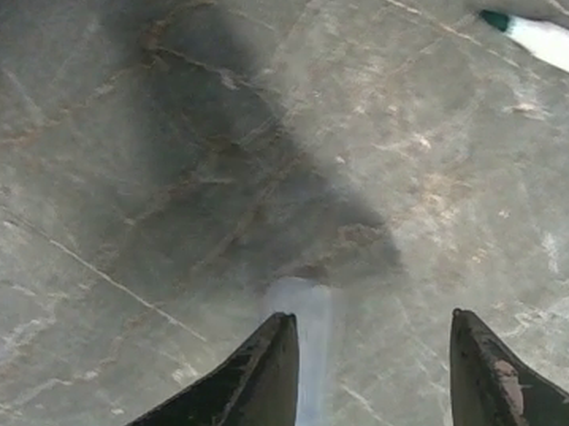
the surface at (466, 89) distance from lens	6 in
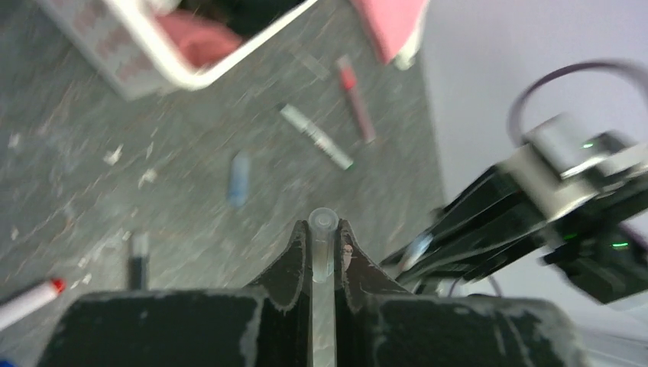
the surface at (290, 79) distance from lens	14 in
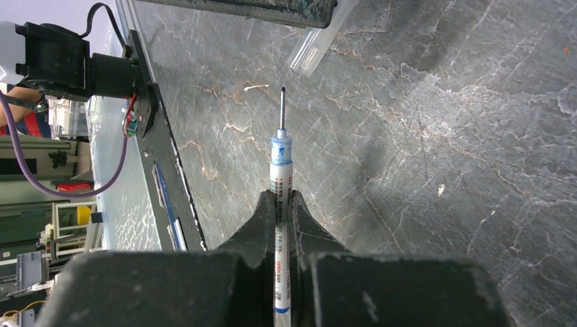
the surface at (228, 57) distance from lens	10 in
